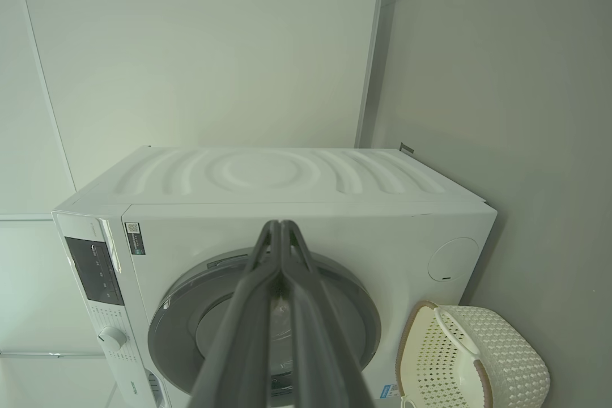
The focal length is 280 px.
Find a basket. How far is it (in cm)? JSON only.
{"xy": [483, 360], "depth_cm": 42.4}
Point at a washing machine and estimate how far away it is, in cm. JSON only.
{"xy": [161, 222], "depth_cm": 45.2}
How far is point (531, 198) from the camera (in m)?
0.480
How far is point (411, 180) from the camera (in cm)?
65.6
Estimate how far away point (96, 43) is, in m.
0.919
